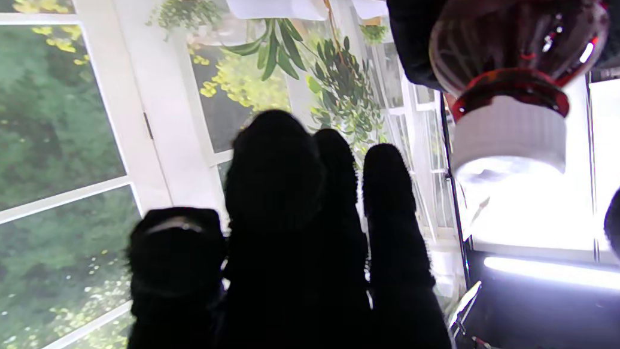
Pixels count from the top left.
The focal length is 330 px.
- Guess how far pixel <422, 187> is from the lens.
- ~45.4 in
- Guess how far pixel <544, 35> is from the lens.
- ~4.2 in
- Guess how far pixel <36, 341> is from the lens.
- ~15.5 in
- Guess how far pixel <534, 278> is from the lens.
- ~114.8 in
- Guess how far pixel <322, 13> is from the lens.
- ~29.6 in
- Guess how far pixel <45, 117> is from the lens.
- ~15.2 in
